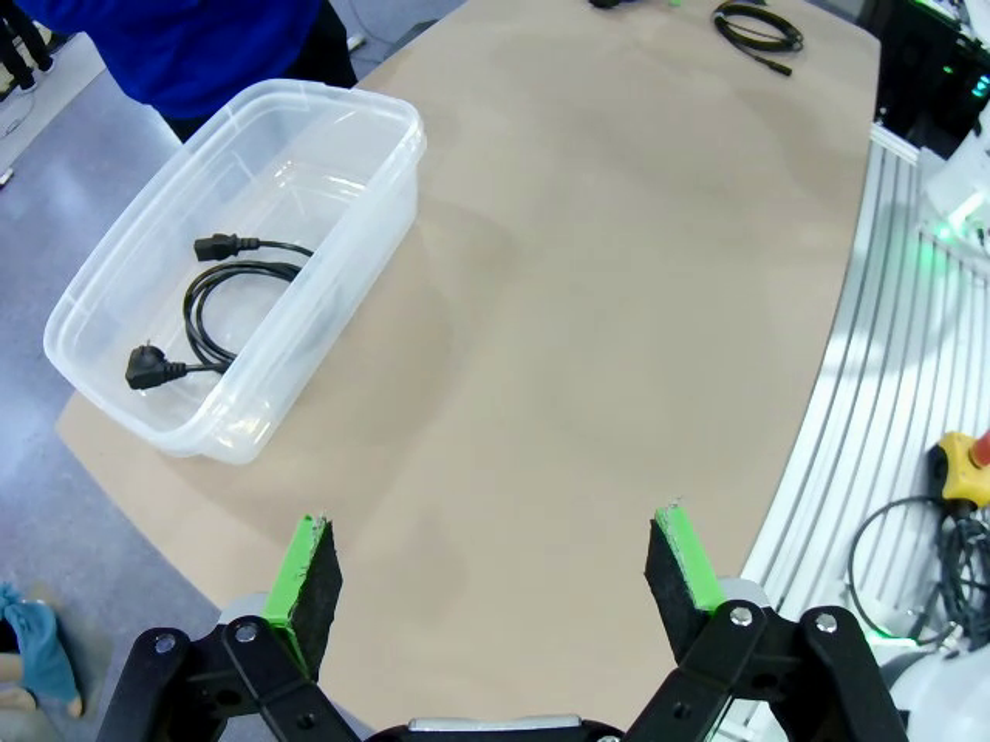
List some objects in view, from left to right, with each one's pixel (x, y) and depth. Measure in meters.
black power cable: [147, 367]; 0.406 m
clear plastic bin: [328, 170]; 0.516 m
black power cable: [789, 39]; 0.635 m

